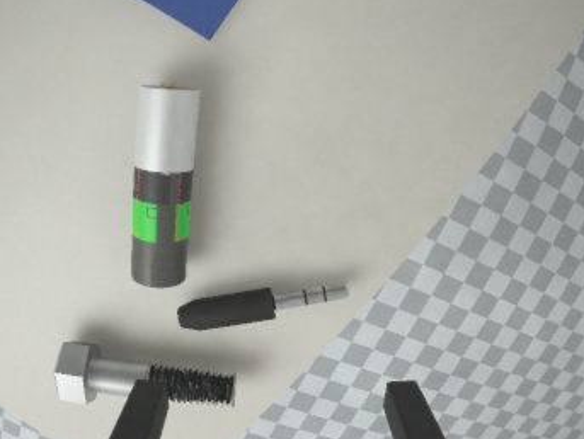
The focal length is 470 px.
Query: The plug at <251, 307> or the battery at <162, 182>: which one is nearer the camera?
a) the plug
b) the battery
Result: b
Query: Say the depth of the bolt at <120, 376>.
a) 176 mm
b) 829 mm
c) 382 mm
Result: a
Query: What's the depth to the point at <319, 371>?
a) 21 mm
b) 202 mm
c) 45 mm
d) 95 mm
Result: b
